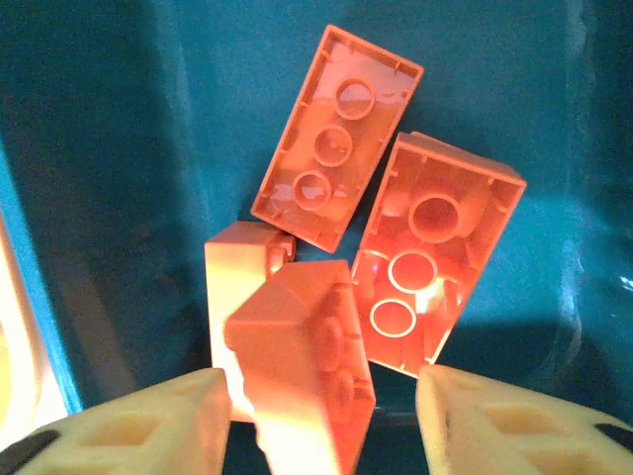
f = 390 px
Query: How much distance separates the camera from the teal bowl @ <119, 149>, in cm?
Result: 11.8 centimeters
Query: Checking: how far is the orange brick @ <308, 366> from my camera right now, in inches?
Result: 2.9 inches
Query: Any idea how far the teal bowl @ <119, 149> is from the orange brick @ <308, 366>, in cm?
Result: 9.0 centimeters
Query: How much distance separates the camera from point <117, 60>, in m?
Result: 0.119 meters
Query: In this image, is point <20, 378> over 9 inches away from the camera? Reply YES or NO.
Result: NO
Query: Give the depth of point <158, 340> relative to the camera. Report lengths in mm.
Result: 129 millimeters
